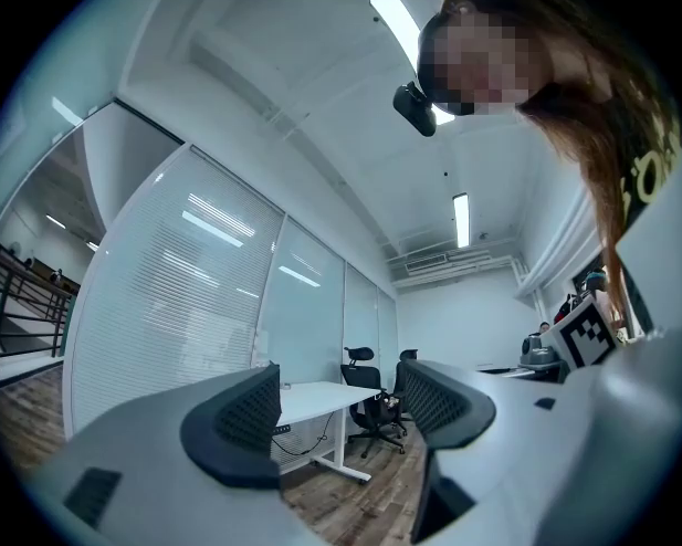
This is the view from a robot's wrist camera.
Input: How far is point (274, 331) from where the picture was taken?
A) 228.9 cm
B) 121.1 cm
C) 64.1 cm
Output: B)
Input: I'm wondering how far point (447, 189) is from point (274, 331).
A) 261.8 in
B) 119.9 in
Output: B)
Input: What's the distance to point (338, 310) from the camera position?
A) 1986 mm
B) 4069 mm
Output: A)
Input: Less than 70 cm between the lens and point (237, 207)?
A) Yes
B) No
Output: B)
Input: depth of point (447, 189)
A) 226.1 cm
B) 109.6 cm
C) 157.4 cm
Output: A)
